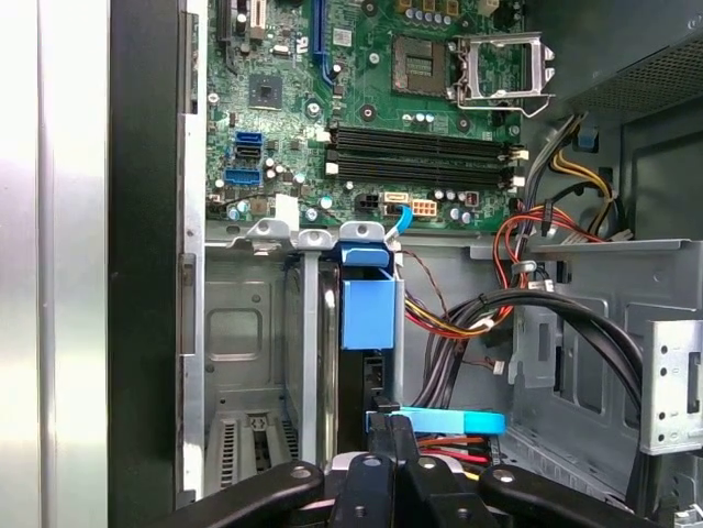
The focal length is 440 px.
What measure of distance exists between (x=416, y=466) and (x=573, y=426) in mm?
230

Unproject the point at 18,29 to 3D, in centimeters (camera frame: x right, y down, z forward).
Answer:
(-21.5, -15.5, 27.8)

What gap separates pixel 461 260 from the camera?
35.3 cm

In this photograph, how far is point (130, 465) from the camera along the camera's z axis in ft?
0.44

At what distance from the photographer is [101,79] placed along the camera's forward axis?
0.29 metres

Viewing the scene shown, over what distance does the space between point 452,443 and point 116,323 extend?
0.14 m

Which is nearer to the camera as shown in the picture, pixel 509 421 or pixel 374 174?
pixel 374 174

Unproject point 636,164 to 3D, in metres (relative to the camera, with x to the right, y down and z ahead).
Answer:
(0.246, -0.090, 0.371)

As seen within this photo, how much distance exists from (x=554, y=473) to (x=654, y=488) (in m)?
0.06

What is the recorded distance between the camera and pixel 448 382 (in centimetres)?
34.5

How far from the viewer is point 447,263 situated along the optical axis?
1.148ft

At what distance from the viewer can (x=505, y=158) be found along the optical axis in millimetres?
338

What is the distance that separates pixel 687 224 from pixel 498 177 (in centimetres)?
15.1

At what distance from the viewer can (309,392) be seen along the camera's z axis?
0.554ft

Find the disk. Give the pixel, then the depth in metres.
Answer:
(369, 314), 0.169 metres

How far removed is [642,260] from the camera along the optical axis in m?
0.24

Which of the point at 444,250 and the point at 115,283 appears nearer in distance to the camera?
the point at 115,283

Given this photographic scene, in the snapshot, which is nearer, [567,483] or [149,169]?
[149,169]

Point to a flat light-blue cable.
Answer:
[450, 422]
